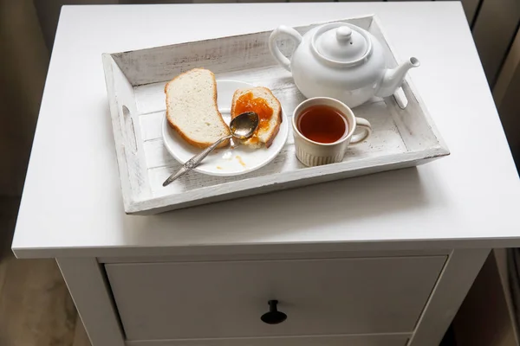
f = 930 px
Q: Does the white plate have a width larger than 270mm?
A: No.
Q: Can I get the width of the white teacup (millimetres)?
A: 93
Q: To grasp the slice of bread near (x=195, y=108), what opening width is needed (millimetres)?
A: 68
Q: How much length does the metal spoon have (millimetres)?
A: 150
